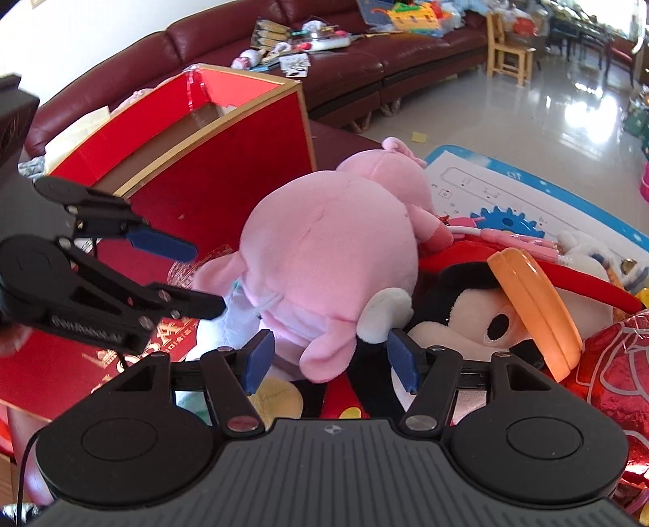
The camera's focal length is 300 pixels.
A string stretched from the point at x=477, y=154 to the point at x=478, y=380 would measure 51 cm.
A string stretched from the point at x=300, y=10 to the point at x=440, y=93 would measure 107 cm.
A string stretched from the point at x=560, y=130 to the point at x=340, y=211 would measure 196 cm.
